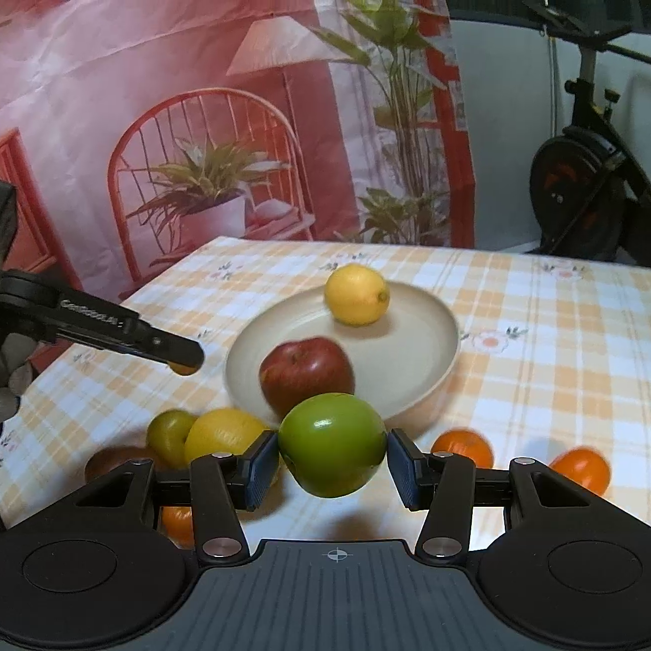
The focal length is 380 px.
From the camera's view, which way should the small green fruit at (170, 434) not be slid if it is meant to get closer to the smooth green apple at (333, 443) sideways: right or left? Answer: Left.
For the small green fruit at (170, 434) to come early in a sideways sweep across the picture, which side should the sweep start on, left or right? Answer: Left.
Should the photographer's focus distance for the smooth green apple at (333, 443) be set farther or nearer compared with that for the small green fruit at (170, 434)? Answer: Nearer.
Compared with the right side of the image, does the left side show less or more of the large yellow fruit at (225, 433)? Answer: More.
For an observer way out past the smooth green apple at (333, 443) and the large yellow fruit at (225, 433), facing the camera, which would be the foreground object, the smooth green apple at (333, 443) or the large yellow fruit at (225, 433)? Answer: The large yellow fruit.
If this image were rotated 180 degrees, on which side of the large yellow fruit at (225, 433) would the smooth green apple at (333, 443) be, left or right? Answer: Left.
